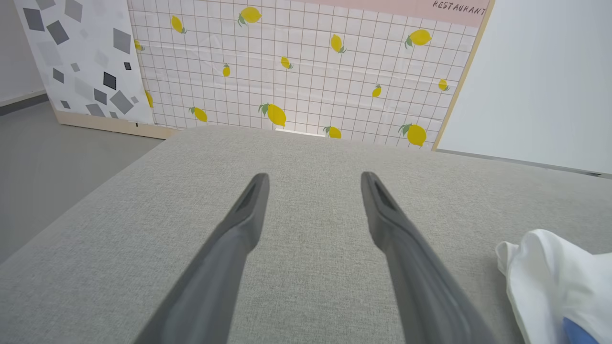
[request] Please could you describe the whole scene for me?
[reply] A gripper's two dark fingers extend over a mostly empty grey surface. Behind it stand a panel with scattered grey squares, a white grid panel printed with yellow lemons, and a plain white panel. A crumpled white item with a patch of blue lies at the lower right.
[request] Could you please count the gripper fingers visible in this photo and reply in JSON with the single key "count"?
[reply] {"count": 2}
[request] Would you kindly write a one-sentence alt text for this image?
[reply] Two gripper fingers reach over a grey surface toward a lemon-patterned backdrop, with white fabric-like material at the right edge.
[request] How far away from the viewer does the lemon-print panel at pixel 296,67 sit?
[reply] 0.869 m
